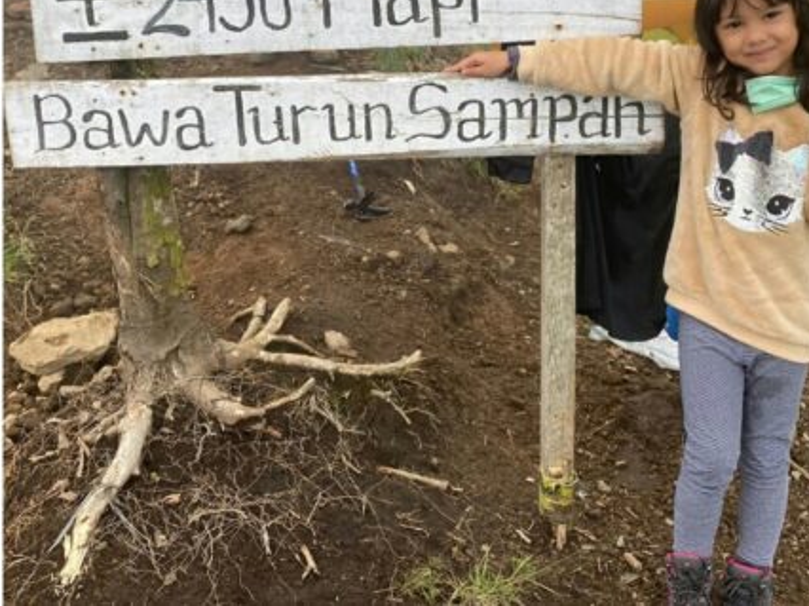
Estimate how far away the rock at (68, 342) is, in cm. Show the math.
Opposite edges: (8, 355), (117, 318)
Actual span: about 37.4 cm
Apparent span = sqrt((117 - 8)^2 + (355 - 318)^2) = 115 px
Focal length: about 1060 px
Distance = focal length * actual span / apparent span = 1060 * 37.4 / 115 = 344.7 cm
